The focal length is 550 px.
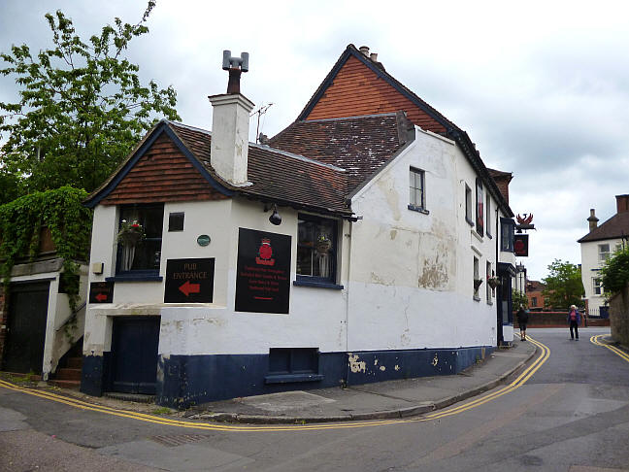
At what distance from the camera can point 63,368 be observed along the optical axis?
13399mm

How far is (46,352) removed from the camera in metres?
13.4

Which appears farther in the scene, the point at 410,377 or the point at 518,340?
the point at 518,340

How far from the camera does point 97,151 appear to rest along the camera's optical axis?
19.9 metres

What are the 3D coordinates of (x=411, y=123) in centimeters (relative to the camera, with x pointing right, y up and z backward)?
(321, 373, -1837)

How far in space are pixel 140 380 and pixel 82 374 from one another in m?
1.45

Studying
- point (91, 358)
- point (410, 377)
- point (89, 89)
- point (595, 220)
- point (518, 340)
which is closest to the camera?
point (91, 358)

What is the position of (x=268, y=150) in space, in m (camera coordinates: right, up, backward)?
(-1.17, 2.19, -14.09)

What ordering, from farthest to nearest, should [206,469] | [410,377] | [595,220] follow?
[595,220] > [410,377] > [206,469]

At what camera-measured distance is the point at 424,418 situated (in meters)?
9.80

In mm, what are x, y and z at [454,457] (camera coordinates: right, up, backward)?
(1710, -2704, -6742)

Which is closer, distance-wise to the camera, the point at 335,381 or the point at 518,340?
the point at 335,381

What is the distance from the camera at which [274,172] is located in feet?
43.4

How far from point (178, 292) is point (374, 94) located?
11899mm

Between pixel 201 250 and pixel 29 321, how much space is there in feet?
20.2

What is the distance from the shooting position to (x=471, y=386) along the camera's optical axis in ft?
43.3

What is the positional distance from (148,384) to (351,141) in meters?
9.66

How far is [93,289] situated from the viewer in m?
12.5

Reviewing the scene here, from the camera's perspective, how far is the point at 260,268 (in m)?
11.8

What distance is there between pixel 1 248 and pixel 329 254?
9492 millimetres

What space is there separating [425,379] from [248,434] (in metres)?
7.18

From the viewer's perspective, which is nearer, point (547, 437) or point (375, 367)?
point (547, 437)

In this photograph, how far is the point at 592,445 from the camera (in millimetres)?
7258
